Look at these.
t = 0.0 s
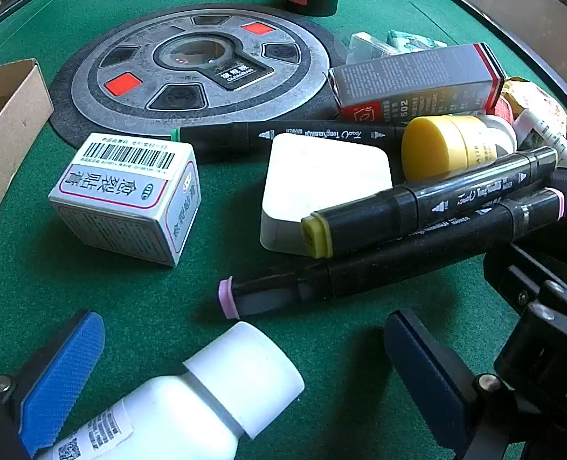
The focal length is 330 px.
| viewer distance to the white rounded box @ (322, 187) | 121 mm |
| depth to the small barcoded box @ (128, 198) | 97 mm |
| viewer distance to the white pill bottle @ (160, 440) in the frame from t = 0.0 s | 65 mm |
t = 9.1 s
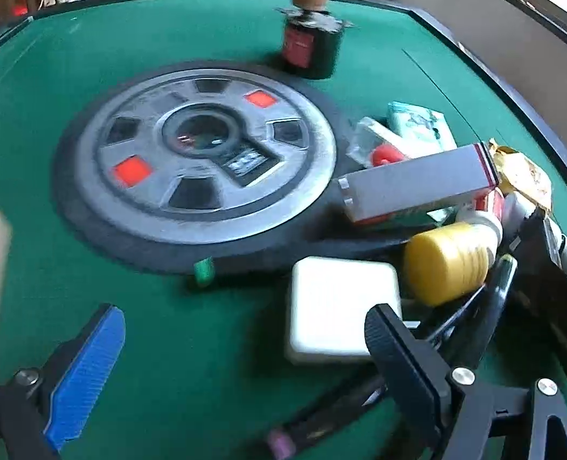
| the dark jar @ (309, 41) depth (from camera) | 263 mm |
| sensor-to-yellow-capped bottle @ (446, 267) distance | 147 mm |
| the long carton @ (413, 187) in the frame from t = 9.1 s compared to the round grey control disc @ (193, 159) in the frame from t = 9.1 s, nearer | the long carton |
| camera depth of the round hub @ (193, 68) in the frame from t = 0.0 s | 197 mm |
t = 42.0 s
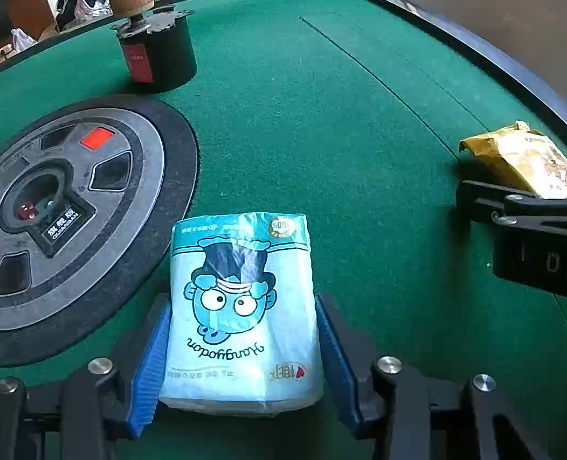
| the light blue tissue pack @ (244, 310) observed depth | 107 mm |
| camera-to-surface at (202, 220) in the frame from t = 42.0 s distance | 128 mm |
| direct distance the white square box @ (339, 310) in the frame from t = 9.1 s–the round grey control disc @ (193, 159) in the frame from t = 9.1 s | 135 mm |
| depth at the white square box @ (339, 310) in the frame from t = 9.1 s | 141 mm |
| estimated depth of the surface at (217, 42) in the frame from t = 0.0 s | 220 mm |
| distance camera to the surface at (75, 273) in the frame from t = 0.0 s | 116 mm |
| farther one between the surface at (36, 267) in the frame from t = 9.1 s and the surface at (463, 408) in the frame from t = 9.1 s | the surface at (36, 267) in the frame from t = 9.1 s |
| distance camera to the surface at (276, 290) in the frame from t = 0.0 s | 107 mm |
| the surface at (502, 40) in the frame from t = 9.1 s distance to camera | 910 mm |
